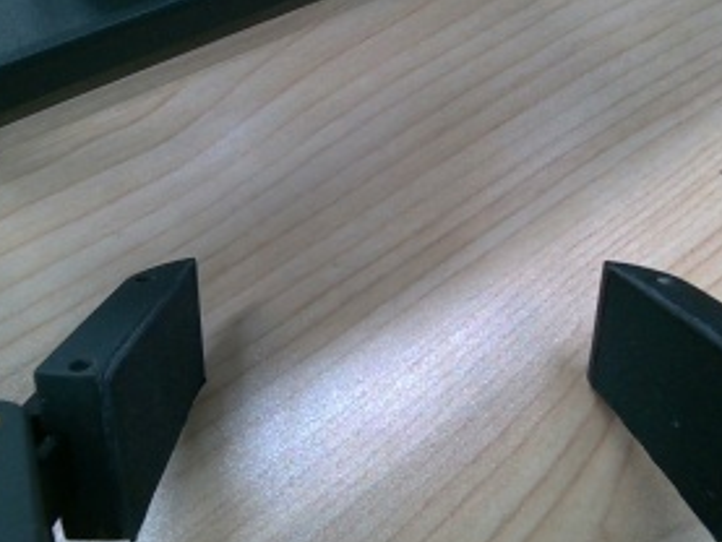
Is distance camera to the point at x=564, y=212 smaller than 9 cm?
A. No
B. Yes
A
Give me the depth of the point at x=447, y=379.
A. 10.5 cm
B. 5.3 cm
A
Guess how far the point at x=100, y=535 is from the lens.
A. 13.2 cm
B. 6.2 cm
B
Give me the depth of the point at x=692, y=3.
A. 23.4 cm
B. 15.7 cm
B
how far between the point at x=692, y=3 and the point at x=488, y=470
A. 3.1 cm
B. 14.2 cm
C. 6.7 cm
B
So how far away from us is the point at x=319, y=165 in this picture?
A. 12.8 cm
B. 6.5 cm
A
